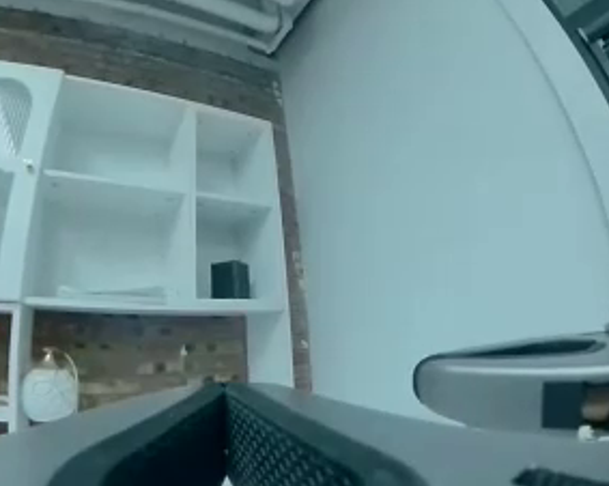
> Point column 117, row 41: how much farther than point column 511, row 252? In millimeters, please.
312 mm.
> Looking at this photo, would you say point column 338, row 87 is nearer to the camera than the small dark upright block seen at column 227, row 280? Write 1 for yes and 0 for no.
0
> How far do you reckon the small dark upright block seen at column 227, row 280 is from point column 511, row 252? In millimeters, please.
755 mm.
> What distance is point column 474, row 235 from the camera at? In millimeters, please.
887 mm.
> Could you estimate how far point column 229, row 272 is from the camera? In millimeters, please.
909 mm.
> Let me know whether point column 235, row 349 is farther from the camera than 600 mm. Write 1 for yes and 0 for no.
1
